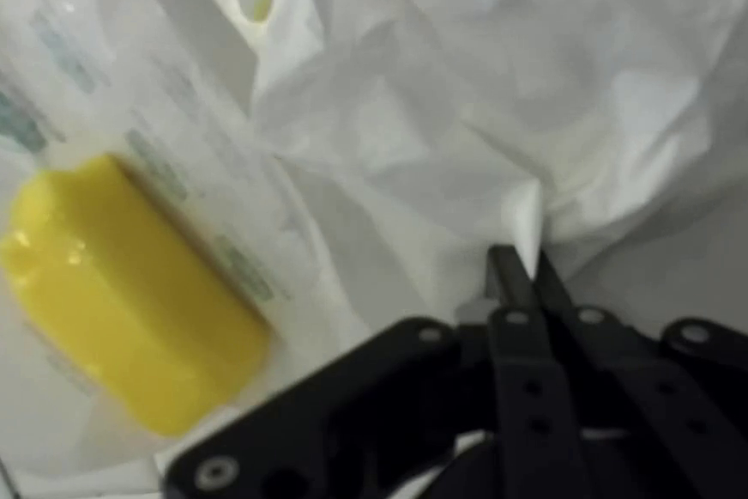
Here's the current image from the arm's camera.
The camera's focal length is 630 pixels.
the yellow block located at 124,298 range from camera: 15.7 centimeters
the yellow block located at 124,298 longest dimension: 7.4 centimeters
